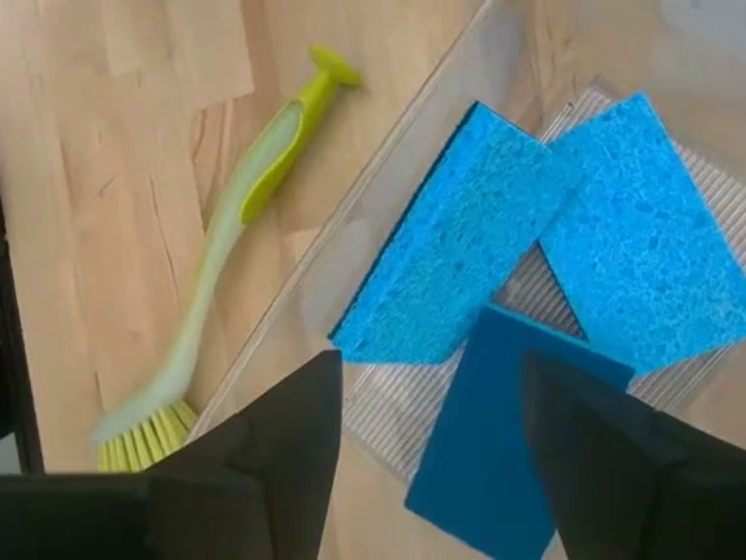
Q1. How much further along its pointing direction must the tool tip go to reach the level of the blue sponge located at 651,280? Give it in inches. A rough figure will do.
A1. ~4 in

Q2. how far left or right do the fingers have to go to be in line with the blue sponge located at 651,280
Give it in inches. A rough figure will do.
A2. 4 in to the right

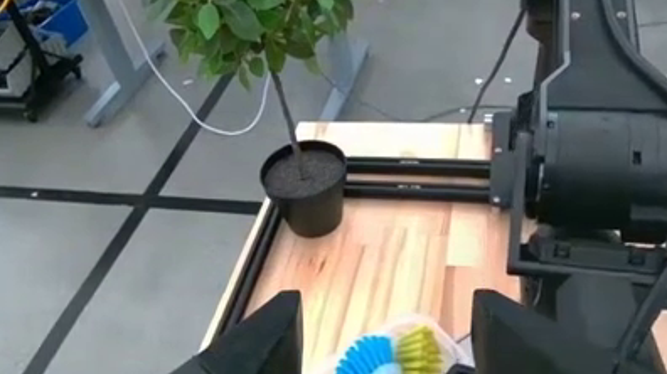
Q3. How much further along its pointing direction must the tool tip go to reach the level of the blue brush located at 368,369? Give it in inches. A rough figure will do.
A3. ~11 in

